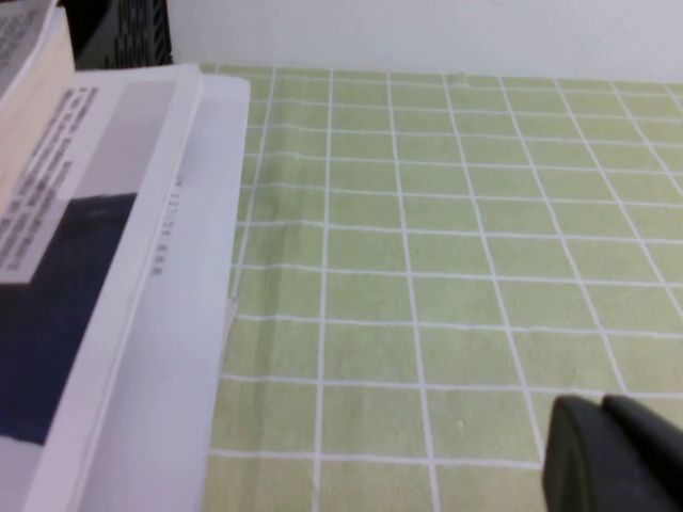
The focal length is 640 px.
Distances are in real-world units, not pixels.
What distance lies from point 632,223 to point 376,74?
218mm

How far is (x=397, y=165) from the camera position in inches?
15.77

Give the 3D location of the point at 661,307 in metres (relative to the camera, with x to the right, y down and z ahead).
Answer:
(0.162, 0.022, 0.321)

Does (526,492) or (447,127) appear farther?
(447,127)

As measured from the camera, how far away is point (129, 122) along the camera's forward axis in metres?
0.205

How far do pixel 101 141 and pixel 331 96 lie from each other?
0.286 m

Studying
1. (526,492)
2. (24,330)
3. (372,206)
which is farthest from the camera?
(372,206)

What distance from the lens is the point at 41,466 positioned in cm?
11.8

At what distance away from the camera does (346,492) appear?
0.243 metres

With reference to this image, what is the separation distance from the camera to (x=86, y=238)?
16.3 centimetres

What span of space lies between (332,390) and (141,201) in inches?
5.28

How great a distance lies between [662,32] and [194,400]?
465mm

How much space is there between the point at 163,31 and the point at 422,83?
192 millimetres

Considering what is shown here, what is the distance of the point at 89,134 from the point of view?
200 mm

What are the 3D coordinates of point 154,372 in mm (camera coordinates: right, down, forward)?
(-44, 27, 158)

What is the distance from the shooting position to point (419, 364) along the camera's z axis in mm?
288

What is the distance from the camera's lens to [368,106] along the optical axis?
1.487ft

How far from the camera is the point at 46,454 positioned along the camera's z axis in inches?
4.70

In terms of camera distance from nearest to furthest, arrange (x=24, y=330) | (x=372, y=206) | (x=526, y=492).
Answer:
(x=24, y=330) < (x=526, y=492) < (x=372, y=206)

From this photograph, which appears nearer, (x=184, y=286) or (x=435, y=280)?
(x=184, y=286)

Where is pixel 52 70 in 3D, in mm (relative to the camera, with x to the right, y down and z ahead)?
(-88, -61, 206)

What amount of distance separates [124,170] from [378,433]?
0.145m
